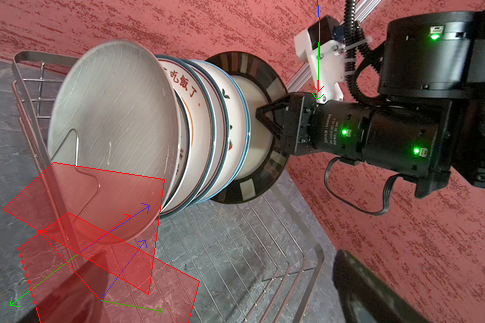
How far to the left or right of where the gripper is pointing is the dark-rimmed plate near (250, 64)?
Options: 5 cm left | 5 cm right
5 cm right

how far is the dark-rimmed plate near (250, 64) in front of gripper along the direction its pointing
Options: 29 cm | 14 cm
29 cm

